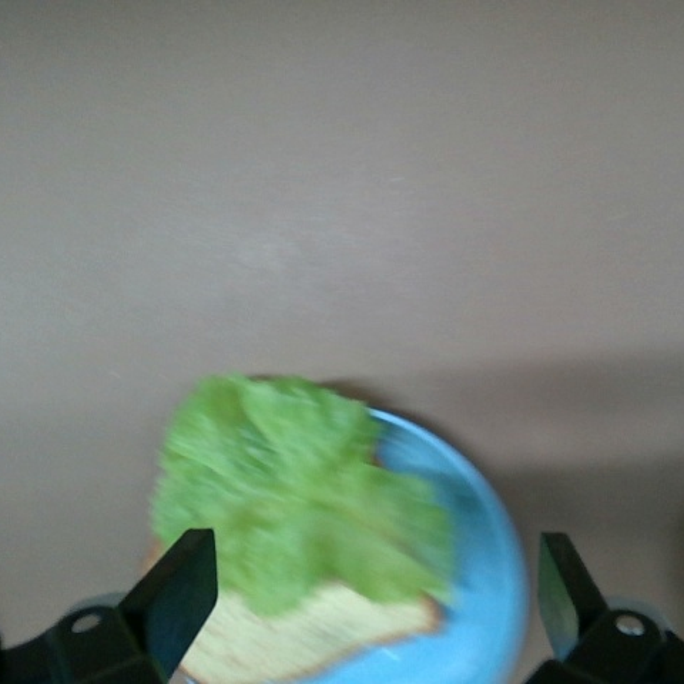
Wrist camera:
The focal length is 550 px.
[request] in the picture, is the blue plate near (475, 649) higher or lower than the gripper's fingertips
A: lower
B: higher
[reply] A
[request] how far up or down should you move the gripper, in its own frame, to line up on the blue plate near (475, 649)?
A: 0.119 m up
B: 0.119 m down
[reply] B
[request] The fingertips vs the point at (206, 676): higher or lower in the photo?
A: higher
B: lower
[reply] A
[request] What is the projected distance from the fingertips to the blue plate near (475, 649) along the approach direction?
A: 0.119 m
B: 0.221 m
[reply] A
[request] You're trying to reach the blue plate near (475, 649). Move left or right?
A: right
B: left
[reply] A
